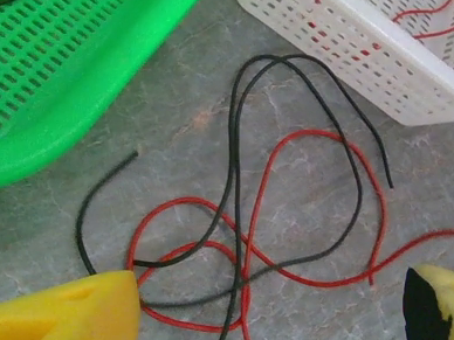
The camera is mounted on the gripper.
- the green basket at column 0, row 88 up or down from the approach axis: down
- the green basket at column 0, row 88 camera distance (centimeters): 26.5
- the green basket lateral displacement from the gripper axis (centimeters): 15.6 to the left
